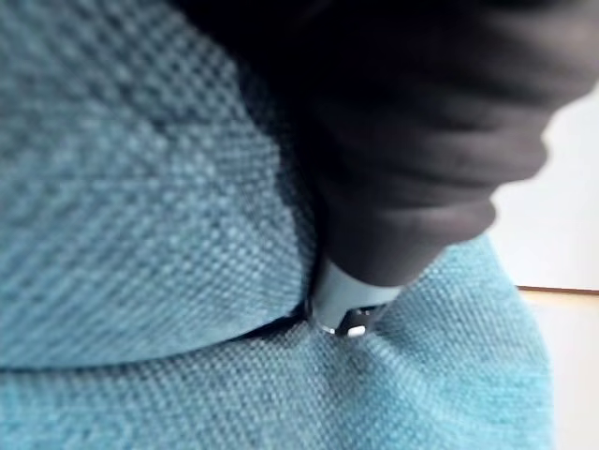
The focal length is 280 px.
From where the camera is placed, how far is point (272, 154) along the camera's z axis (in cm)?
6.5

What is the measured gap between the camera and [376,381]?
0.09 metres

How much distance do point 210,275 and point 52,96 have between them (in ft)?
0.13

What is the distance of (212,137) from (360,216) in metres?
0.04

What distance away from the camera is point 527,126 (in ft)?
0.16

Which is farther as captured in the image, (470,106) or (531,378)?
(531,378)

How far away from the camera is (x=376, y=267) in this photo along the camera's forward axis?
7.1cm

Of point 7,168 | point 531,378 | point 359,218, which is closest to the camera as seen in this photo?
point 7,168

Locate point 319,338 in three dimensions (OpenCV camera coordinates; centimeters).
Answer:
(0.4, 3.3, 8.9)

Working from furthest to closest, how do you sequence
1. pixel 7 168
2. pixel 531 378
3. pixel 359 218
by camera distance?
pixel 531 378 > pixel 359 218 > pixel 7 168

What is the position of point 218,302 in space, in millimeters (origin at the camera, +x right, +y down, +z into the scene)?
(-21, 16, 66)

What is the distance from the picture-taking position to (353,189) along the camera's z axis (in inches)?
2.40

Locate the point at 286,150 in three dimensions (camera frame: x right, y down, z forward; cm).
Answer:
(-0.5, -2.0, 6.6)

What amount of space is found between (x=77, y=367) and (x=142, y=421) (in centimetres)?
1.8

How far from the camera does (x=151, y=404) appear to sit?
0.06 meters

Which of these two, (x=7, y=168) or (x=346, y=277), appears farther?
(x=346, y=277)

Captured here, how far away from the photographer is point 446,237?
2.46 inches

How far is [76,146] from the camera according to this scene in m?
0.05

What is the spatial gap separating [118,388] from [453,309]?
9.1 centimetres

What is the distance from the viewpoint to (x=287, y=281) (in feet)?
0.25

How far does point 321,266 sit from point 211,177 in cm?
3.7

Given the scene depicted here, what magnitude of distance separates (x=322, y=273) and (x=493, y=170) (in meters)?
0.05

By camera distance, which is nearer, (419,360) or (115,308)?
(115,308)
